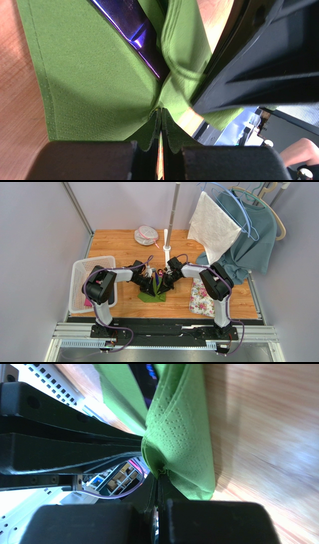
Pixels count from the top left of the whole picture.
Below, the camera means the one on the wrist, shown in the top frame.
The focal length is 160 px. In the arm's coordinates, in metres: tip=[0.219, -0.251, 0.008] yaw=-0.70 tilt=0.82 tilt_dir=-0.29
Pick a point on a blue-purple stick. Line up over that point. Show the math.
Blue-purple stick: at (131, 30)
Spot straight below the gripper: (159, 111)
Error right in the image ≈ -0.026 m
Error up in the image ≈ 0.076 m
Image right, in the arm's axes = (cos(yaw), sin(yaw)) = (cos(-0.70), sin(-0.70)) = (0.765, -0.644)
Image up, in the arm's axes = (-sin(yaw), cos(yaw)) = (0.644, 0.765)
Move = error right × image right + error up × image up = -0.026 × (0.765, -0.644) + 0.076 × (0.644, 0.765) = (0.029, 0.075) m
Goal = tip + move = (0.219, -0.251) + (0.029, 0.075) = (0.248, -0.176) m
Distance to move = √(0.029² + 0.075²) = 0.080 m
Lined up already (within 0.02 m)? 0.080 ≥ 0.02, so no
